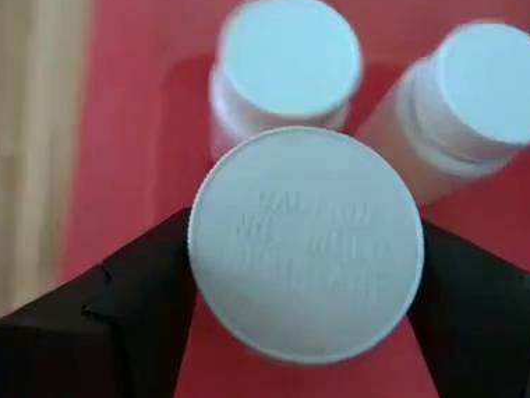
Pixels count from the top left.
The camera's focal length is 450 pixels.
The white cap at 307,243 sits 28 mm from the gripper's fingertips.
